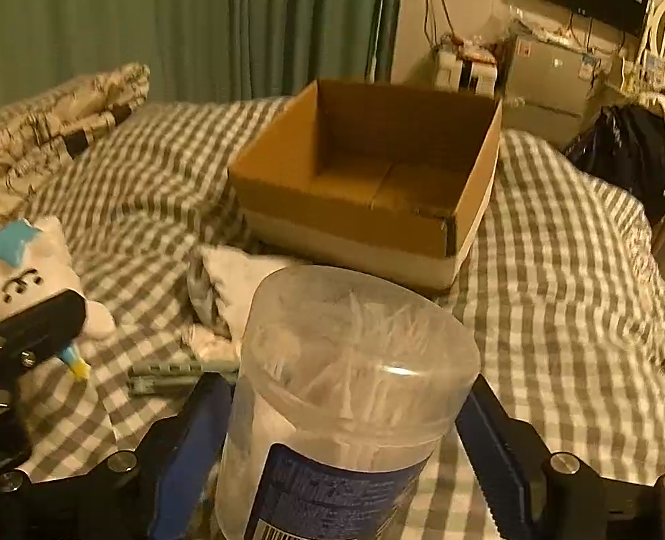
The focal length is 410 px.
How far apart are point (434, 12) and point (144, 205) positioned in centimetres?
193.5

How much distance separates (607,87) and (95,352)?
2253mm

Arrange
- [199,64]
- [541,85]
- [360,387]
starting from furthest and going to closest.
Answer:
[199,64]
[541,85]
[360,387]

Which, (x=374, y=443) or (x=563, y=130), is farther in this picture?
(x=563, y=130)

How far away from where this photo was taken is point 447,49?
1614 mm

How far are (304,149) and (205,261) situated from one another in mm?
227

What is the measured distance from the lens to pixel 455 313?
0.31m

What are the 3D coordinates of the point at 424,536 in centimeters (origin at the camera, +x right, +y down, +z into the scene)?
(4.1, 12.0, 15.6)

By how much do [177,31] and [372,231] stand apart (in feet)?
5.56

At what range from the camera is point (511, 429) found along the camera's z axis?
8.8 centimetres

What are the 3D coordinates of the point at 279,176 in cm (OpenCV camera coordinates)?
(-5.8, -10.1, 44.0)

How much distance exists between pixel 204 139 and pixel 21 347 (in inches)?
17.52

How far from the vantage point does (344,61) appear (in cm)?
204.6

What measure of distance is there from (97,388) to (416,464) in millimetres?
207

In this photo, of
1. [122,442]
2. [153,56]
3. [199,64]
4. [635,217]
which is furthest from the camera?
[199,64]

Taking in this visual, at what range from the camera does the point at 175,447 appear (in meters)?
0.08

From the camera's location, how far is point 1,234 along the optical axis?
0.429 ft

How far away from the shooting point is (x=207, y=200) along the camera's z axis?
1.466 ft

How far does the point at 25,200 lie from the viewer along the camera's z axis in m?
0.45

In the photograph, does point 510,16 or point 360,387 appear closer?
point 360,387

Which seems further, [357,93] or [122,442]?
[357,93]

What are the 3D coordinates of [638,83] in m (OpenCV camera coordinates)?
(1.484, -0.914, 1.460)

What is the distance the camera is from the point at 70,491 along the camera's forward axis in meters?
0.07
